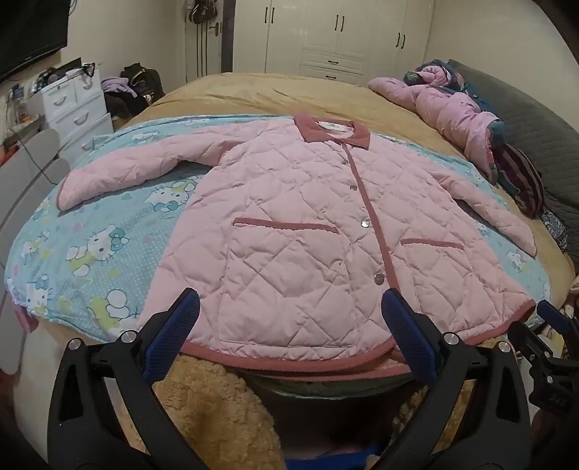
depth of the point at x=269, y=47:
1.924 m
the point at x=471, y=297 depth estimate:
0.233 m
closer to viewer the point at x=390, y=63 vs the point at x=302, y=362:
The point at x=302, y=362
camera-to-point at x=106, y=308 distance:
0.204 m
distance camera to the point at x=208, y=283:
0.234 m
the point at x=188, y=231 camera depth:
0.273 m
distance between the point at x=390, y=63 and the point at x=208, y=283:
3.096 m
